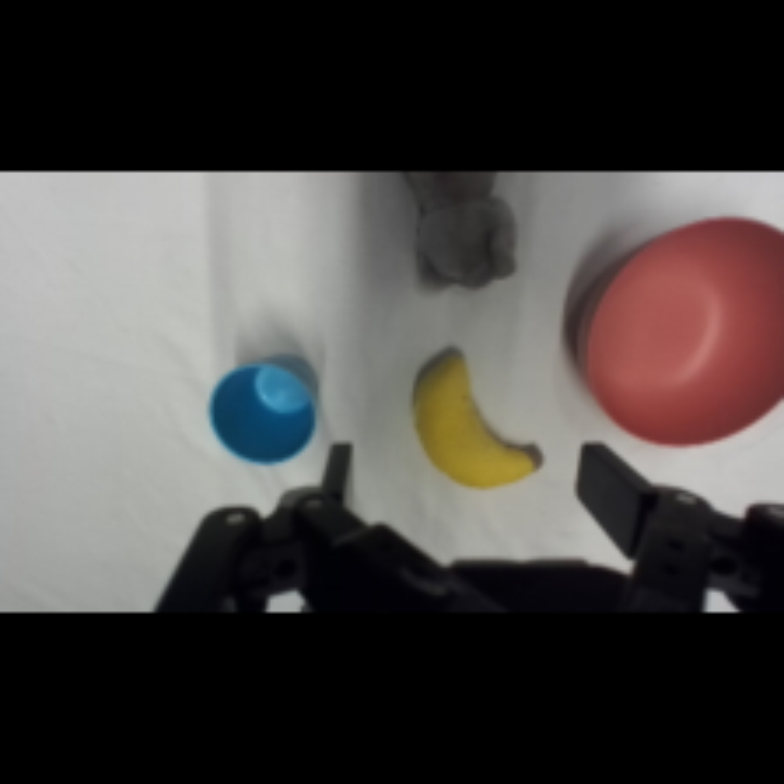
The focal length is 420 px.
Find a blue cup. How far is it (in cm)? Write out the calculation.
Pixel: (264, 414)
Endpoints: (211, 411), (313, 411)
Apparent span = 313 - 211 = 102 px
Actual span: about 8.5 cm
Depth = focal length * actual span / apparent span = 420 * 8.5 / 102 = 35.0 cm
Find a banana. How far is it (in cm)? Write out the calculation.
Pixel: (453, 435)
Endpoints: (424, 376), (500, 485)
Apparent span = sqrt((500 - 424)^2 + (485 - 376)^2) = 133 px
Actual span: about 12.1 cm
Depth = focal length * actual span / apparent span = 420 * 12.1 / 133 = 38.2 cm
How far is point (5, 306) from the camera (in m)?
0.360
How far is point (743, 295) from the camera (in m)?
0.343
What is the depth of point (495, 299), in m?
0.365
